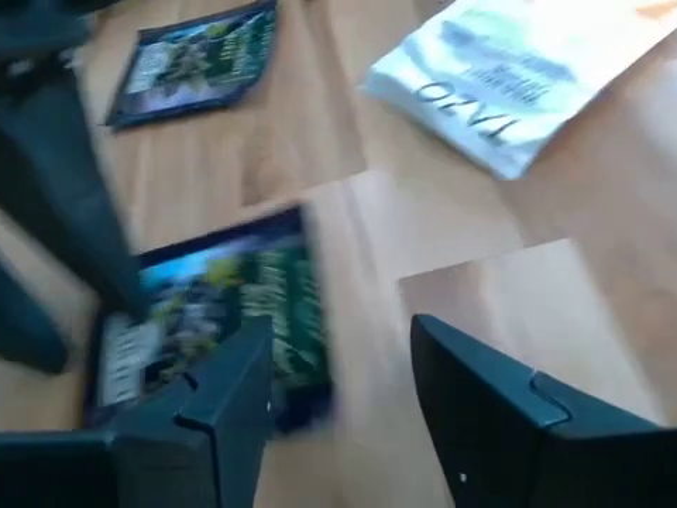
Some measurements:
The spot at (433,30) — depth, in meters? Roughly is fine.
Roughly 0.15 m.
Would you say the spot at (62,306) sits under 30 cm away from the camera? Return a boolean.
True
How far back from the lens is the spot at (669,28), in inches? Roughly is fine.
Roughly 5 in.
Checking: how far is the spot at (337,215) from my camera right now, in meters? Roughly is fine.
Roughly 0.13 m.
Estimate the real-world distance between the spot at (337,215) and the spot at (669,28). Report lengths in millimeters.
Roughly 100 mm.
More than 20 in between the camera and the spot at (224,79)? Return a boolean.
False
